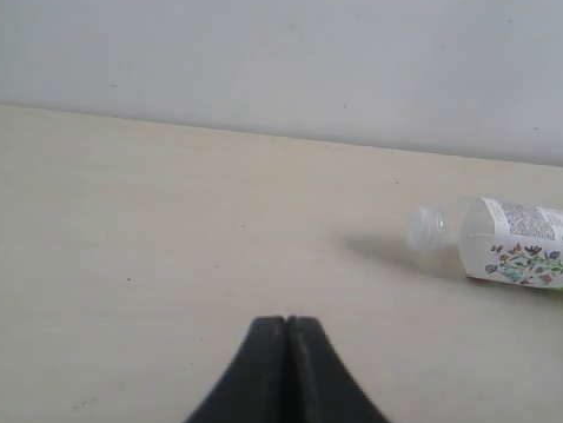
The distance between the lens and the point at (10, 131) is 556 millimetres.
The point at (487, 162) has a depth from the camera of 714 millimetres.
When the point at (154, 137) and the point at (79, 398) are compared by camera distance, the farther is the point at (154, 137).
